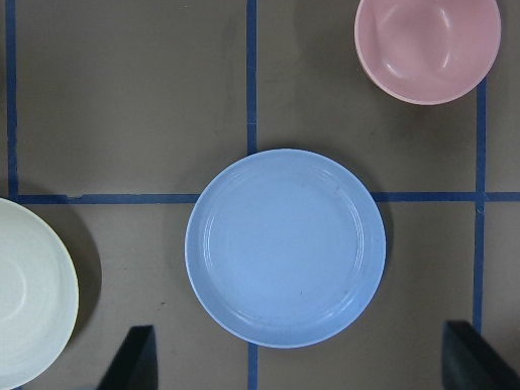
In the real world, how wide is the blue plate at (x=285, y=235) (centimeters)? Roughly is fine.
20 cm

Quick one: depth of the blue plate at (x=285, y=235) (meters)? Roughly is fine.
0.49 m

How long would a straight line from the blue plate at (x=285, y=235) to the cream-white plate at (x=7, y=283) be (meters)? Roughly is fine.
0.29 m

